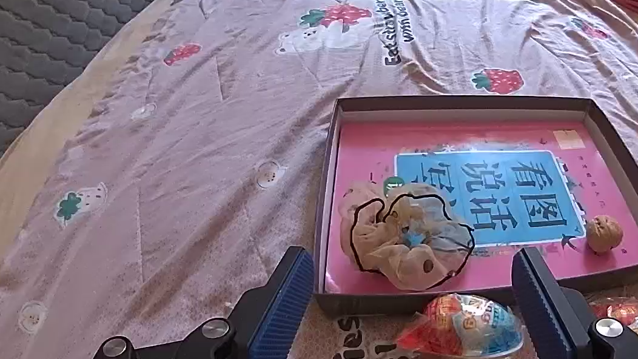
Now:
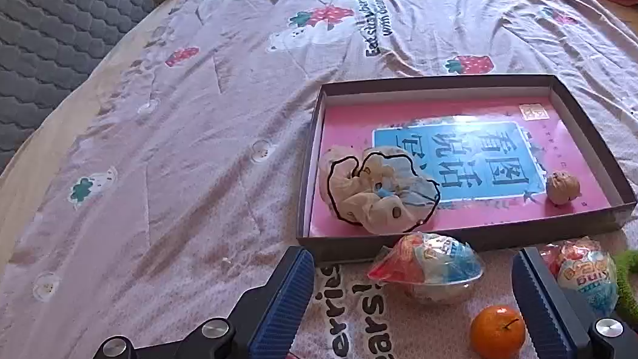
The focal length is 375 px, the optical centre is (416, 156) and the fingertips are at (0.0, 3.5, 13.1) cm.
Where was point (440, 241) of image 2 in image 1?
[480, 307]
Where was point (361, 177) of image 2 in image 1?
[387, 223]
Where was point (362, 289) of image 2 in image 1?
[386, 349]
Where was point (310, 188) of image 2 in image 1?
[325, 224]
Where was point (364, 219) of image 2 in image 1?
[391, 274]
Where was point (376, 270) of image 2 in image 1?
[406, 337]
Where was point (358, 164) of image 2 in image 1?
[383, 206]
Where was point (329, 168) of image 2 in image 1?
[352, 215]
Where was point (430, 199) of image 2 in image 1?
[462, 245]
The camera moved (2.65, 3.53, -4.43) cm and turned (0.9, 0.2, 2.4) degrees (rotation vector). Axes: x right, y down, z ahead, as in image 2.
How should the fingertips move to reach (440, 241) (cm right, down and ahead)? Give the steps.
In image 1: (480, 307)
Lens distortion: too large to triangulate
Estimated depth ~ 26.0 cm
Right of the camera = (x - centre x) * depth / focal length = (440 - 416) * 26.0 / 375 = 1.7 cm
Down from the camera = (y - centre y) * depth / focal length = (241 - 156) * 26.0 / 375 = 5.9 cm
Offset = (right, down, depth) - fingertips = (1.7, 5.9, 26.0) - (0.0, 3.5, 13.1) = (1.7, 2.4, 12.9) cm
Would closing now pinch that exact spot? no
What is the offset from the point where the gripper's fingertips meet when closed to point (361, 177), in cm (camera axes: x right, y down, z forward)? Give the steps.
In image 1: (387, 223)
Lens distortion: small
With the camera's turn undone = (387, 223) rotated by (-0.9, -0.2, -2.4) degrees = (389, 230)
Disparity in y = 230 - 177 = 53 px
Pixels from centre = 230 - 156 = 74 px
Depth = (focal length * move down - pixels from centre * move ahead) / disparity = (375 * 3.53 - 74 * (-4.43)) / 53 = (1323.75 - (-327.82)) / 53 = 1651.57 / 53 = 31.2 cm
Right of the camera = (x - centre x) * depth / focal length = (361 - 416) * 31.2 / 375 = -4.6 cm
Down from the camera = (y - centre y) * depth / focal length = (177 - 156) * 31.2 / 375 = 1.7 cm
Offset = (right, down, depth) - fingertips = (-4.6, 1.7, 31.2) - (0.0, 3.5, 13.1) = (-4.6, -1.8, 18.1) cm
Would closing now pinch that exact spot? no
